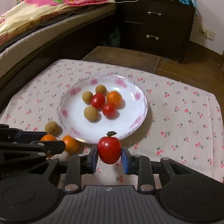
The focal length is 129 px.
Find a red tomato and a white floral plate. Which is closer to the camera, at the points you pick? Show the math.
Red tomato: at (109, 150), depth ≈ 13.4 cm
White floral plate: at (76, 131), depth ≈ 24.3 cm
Depths: 13.4 < 24.3
Closer to the camera: red tomato
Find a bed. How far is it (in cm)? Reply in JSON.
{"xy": [14, 36], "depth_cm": 27.7}
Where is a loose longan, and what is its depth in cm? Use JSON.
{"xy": [52, 128], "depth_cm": 24.6}
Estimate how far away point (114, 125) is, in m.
0.259
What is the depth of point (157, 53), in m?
0.906
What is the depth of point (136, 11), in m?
0.671
